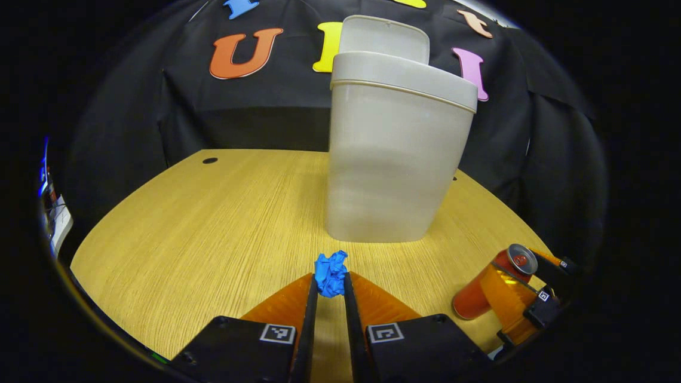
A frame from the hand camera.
The surface at (324, 285) and the table seen at (203, 230): how much farther off is the second one? (in cm) Return JSON.
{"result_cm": 15.4}
If I'm looking through this camera, how far away is the blue crumpled paper seen at (330, 273)? (in cm) Return JSON.
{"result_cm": 13.5}
Which of the two, the surface at (269, 303) or the surface at (255, 146), is further from the camera? Return JSON.
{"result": "surface at (255, 146)"}
Check whether the surface at (282, 145) lies at a greater depth than the surface at (319, 273). Return JSON.
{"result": true}
Could you check if the surface at (328, 87) is closer to the camera than 100 cm? Return JSON.
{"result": true}
Quick one: depth of the surface at (220, 114)? (in cm) Return JSON.
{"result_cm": 61.8}
